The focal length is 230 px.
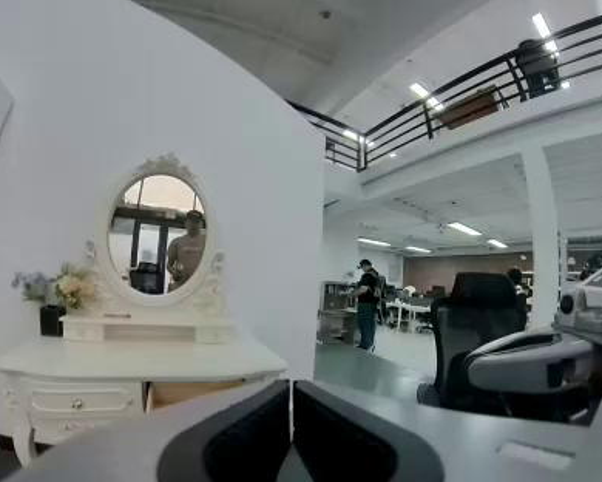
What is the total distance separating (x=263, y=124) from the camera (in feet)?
4.482

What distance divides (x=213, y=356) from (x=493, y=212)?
18.362 feet

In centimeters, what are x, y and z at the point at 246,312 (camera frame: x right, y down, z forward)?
(-29.2, 38.1, 117.8)

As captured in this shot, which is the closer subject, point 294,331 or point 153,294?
point 153,294

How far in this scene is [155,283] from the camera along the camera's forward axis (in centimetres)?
98.2

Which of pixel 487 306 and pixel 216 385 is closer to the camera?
pixel 216 385

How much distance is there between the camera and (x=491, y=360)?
13.6 centimetres

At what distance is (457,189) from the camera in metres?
3.423

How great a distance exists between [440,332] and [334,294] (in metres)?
3.996

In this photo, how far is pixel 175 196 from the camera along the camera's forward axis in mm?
1082

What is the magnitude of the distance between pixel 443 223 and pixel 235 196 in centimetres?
512.4

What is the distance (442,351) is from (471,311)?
0.888 ft

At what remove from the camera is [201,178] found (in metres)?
1.141

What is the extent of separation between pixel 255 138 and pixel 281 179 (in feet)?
0.963

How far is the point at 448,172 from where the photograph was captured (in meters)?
2.685

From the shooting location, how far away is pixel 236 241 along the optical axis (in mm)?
1204

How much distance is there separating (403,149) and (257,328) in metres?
3.650

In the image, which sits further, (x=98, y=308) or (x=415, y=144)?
(x=415, y=144)

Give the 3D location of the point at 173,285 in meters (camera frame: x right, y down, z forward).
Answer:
(-0.619, 0.205, 1.026)

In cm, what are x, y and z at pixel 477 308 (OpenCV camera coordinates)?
(96.4, 34.1, 106.2)

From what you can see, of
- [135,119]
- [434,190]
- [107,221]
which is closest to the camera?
[107,221]

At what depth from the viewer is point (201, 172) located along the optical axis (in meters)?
1.147

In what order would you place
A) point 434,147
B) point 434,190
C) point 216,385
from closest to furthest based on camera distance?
1. point 216,385
2. point 434,147
3. point 434,190
